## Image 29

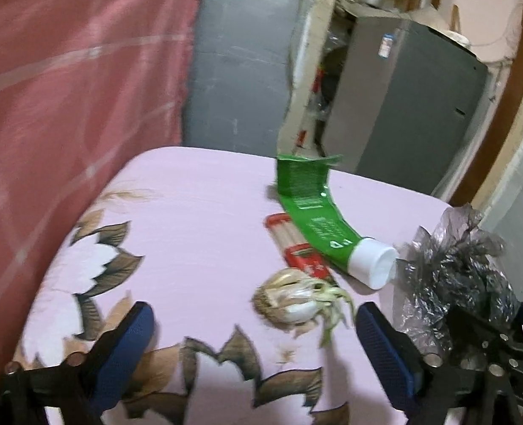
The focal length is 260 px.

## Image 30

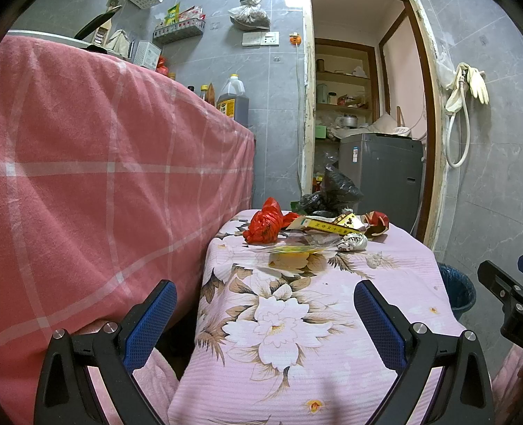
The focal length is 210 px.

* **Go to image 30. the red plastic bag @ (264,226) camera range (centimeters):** 35.7
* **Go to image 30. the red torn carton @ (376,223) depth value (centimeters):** 40.6
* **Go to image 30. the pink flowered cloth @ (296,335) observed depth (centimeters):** 17.1
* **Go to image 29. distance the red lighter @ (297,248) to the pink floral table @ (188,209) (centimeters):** 8.8
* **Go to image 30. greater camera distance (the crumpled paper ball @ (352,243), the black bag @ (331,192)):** black bag
